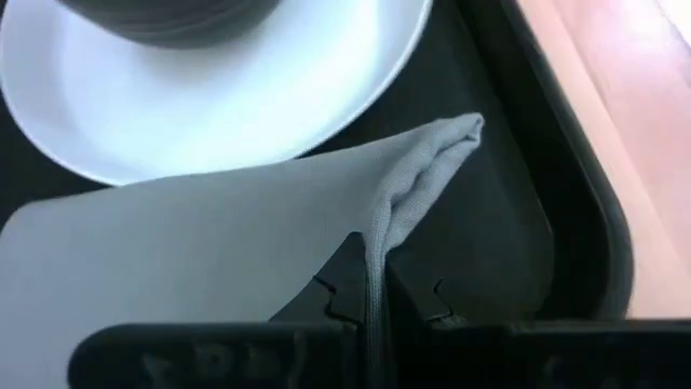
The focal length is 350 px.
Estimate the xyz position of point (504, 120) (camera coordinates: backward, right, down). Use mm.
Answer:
(-194, 89, -40)

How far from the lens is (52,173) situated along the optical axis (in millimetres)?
214

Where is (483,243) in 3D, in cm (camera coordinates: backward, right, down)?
(-17.5, 7.0, 2.6)

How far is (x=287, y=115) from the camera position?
0.199 metres

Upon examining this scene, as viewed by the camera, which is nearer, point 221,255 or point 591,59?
point 221,255

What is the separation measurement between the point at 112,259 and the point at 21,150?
116mm

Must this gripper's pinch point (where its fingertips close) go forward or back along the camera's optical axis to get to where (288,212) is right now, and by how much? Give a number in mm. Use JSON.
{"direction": "forward", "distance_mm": 51}

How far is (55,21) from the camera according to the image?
234 mm

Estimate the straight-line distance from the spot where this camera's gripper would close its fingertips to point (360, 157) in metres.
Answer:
0.054

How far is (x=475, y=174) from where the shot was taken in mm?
187

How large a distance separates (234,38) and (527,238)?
0.201 m

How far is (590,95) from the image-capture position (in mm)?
196

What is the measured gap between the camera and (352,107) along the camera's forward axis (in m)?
0.183

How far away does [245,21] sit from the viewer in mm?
194

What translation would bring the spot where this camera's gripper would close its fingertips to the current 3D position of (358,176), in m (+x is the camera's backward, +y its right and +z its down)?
(-0.039, -0.004, -0.025)

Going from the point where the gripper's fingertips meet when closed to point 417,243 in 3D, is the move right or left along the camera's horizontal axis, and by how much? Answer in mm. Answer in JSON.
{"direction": "right", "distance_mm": 27}

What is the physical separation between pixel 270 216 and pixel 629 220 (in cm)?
17.7

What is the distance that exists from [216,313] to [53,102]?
0.549ft

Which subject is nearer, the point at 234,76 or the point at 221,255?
the point at 221,255

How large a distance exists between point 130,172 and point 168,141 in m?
0.028

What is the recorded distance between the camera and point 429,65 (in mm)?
211

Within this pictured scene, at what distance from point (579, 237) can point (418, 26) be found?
0.429 ft

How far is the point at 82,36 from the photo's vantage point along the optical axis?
23.4 centimetres

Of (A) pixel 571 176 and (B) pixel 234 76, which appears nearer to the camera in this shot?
(A) pixel 571 176

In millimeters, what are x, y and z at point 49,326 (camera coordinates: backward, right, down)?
(-175, -148, 68)
